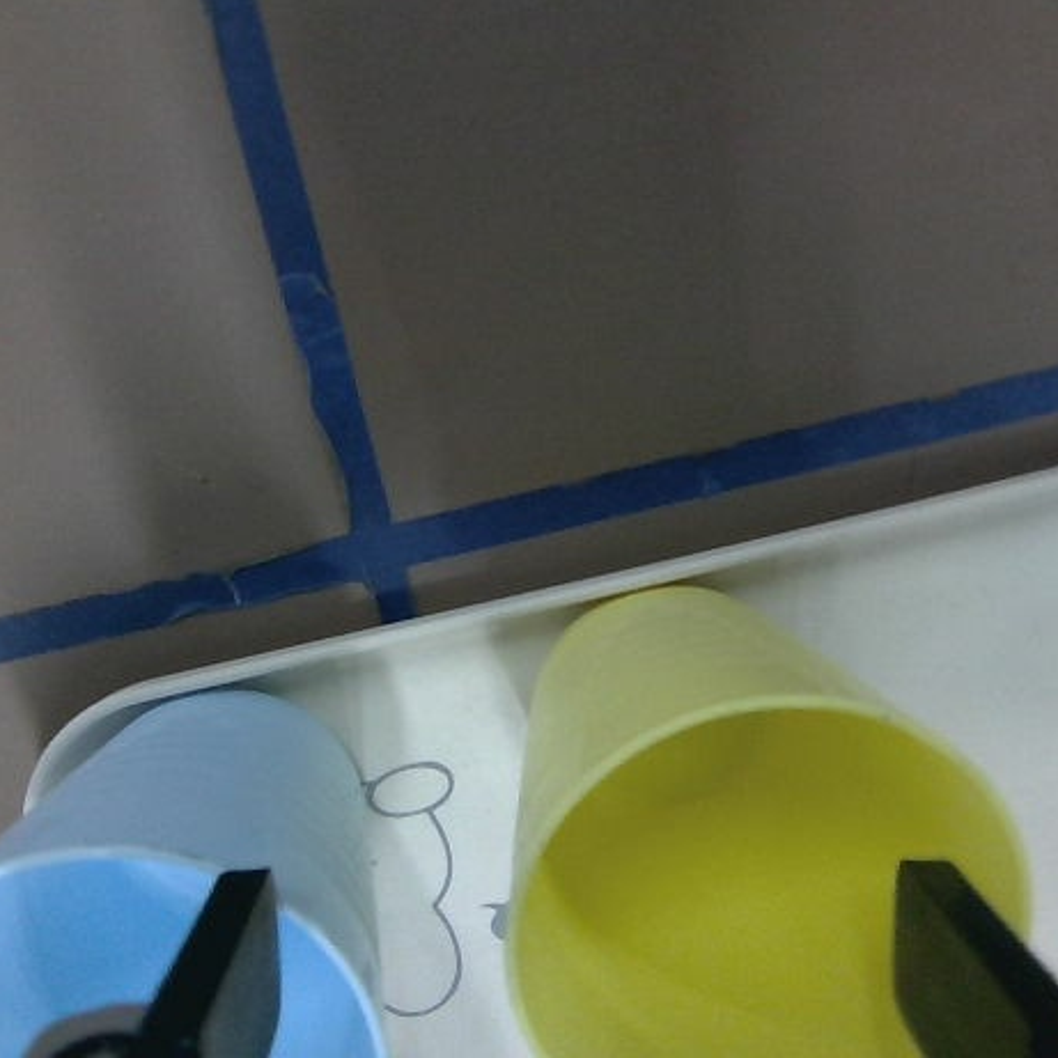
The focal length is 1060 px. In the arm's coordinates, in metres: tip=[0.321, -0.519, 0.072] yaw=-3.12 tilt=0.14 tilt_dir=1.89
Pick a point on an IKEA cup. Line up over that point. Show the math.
IKEA cup: at (728, 799)
Where the gripper would land: (540, 694)
Gap right in the picture ≈ 0.038 m
Gap up in the picture ≈ -0.017 m
Picture right, in the arm's axes = (cos(yaw), sin(yaw)) = (cos(-3.12), sin(-3.12)) = (-1.000, -0.022)
Picture up, in the arm's axes = (-sin(yaw), cos(yaw)) = (0.022, -1.000)
Move = gap right × picture right + gap up × picture up = 0.038 × (-1.000, -0.022) + (-0.017) × (0.022, -1.000) = (-0.038, 0.016) m
Goal = tip + move = (0.321, -0.519) + (-0.038, 0.016) = (0.283, -0.503) m
Distance to move = √((-0.038)² + 0.016²) = 0.041 m
Already lined up (within 0.02 m)? 0.041 ≥ 0.02, so no
